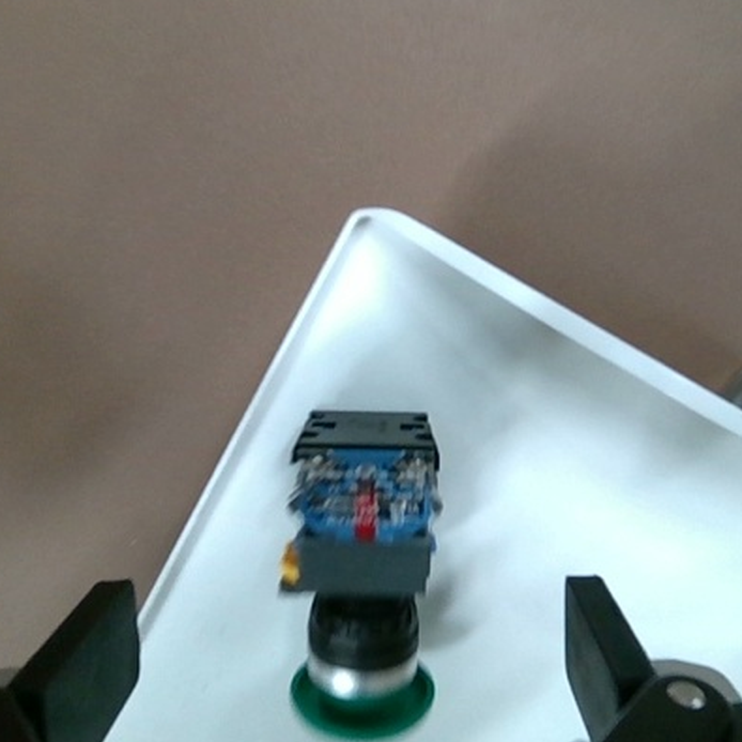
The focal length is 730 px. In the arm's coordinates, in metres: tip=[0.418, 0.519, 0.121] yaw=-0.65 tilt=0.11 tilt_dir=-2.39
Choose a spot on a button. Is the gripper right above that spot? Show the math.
Button: at (361, 575)
Where the gripper would land: (356, 541)
Offset right in the image ~ 0.001 m
Offset up in the image ~ -0.010 m
Image right, in the arm's axes = (cos(yaw), sin(yaw)) = (cos(-0.65), sin(-0.65)) = (0.796, -0.605)
Image up, in the arm's axes = (-sin(yaw), cos(yaw)) = (0.605, 0.796)
Move = offset right * image right + offset up * image up = 0.001 * (0.796, -0.605) + (-0.010) * (0.605, 0.796) = (-0.005, -0.009) m
Target = tip + move = (0.418, 0.519) + (-0.005, -0.009) = (0.413, 0.510) m
Length of the move = sqrt((-0.005)**2 + (-0.009)**2) = 0.010 m
Lined up (within 0.02 m)? 0.010 < 0.02, so yes
